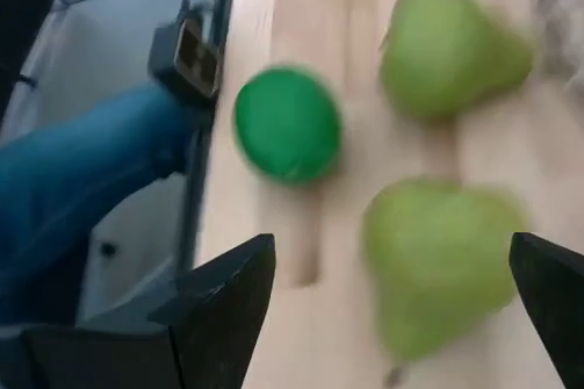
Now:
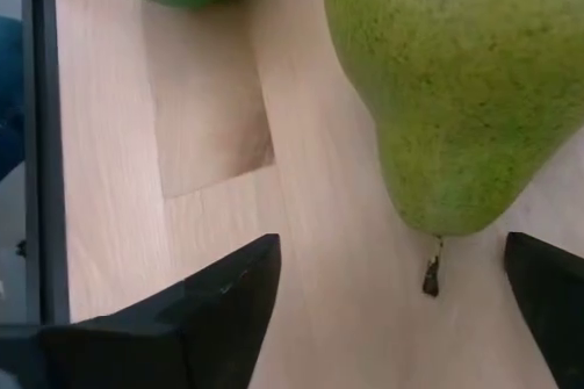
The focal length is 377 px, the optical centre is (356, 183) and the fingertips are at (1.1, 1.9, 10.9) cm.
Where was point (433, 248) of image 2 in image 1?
[399, 362]
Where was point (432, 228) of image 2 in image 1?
[400, 352]
